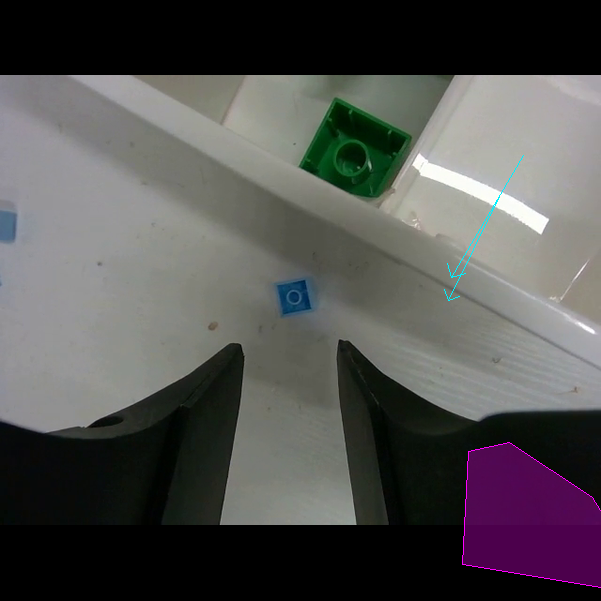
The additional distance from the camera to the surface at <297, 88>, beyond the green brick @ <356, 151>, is 0.022 metres.
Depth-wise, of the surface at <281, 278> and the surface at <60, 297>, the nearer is the surface at <281, 278>.
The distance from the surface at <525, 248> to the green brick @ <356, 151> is 0.078 metres.
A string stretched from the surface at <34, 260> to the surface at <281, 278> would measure 0.140 metres.
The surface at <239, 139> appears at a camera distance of 0.076 metres.
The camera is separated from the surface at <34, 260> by 0.200 metres.
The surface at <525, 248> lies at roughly 0.148 metres from the camera.
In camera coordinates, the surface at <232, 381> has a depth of 0.129 metres.
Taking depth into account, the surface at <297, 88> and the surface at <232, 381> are 0.126 metres apart.
